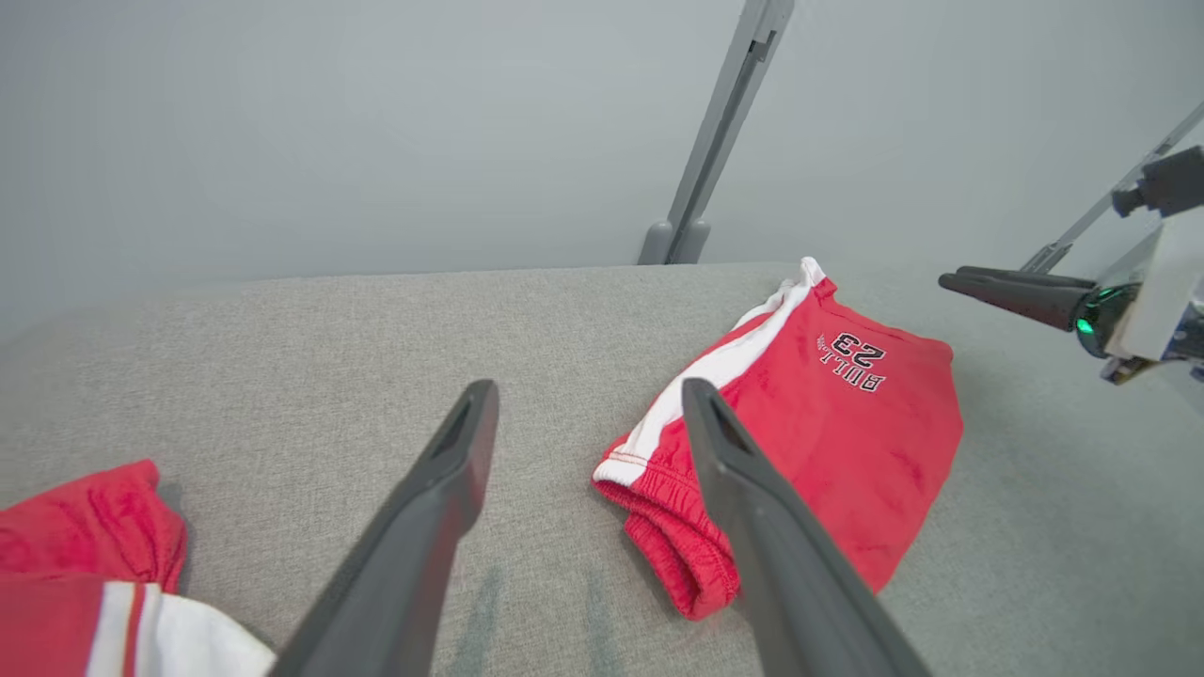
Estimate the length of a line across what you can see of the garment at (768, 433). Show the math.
True size ≈ 15.3 cm
Edge pixels: (695, 360), (897, 562)
Apparent size = √((897 - 695)² + (562 - 360)²) = 286 px
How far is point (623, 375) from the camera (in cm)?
31.1
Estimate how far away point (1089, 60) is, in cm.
65.6
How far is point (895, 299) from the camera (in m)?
0.455
